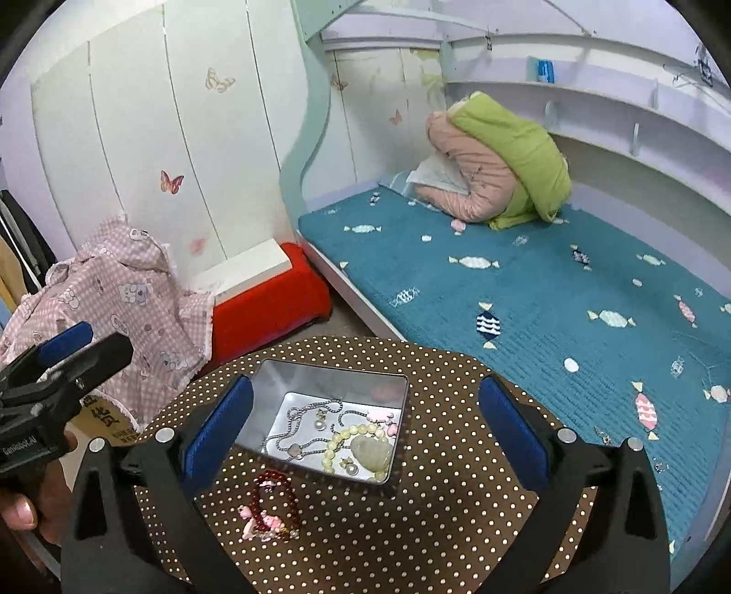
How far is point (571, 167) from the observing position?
40.00 inches

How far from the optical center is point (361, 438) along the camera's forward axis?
242 millimetres

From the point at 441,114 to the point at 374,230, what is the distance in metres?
0.636

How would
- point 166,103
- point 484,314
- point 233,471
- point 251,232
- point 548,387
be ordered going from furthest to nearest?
point 251,232
point 166,103
point 484,314
point 548,387
point 233,471

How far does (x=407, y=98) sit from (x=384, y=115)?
0.631 feet

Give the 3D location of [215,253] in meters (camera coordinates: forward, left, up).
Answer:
(1.275, 0.756, 0.220)

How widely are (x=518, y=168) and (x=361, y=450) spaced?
1076 millimetres

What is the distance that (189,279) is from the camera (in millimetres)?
1251

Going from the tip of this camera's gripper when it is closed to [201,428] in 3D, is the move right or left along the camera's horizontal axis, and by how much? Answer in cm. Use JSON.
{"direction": "left", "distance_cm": 5.2}

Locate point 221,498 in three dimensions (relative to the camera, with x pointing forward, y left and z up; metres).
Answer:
(0.207, 0.148, -0.207)

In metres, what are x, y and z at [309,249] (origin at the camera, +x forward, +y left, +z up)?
(1.304, 0.263, 0.225)

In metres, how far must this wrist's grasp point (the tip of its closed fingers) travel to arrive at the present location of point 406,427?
0.157

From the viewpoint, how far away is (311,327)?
4.566ft

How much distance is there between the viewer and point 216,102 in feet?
2.967

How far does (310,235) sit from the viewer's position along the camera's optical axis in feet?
4.125

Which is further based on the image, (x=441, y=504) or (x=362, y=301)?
(x=362, y=301)

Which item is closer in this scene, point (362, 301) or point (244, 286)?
point (362, 301)

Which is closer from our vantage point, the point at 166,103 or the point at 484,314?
the point at 484,314

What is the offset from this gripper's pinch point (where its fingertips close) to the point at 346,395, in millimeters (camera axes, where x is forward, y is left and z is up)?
(142, 20, -63)

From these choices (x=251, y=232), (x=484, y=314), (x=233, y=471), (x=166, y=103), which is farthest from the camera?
(x=251, y=232)

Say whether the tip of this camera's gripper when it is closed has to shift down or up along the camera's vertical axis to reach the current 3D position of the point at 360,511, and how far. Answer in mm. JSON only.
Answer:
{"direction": "down", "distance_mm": 150}

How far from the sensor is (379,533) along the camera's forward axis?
175 mm

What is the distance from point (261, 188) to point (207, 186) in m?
0.274

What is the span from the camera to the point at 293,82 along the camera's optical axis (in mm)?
1020

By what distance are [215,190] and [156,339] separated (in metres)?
0.723

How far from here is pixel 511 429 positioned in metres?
0.078

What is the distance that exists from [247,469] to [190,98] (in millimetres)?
1374
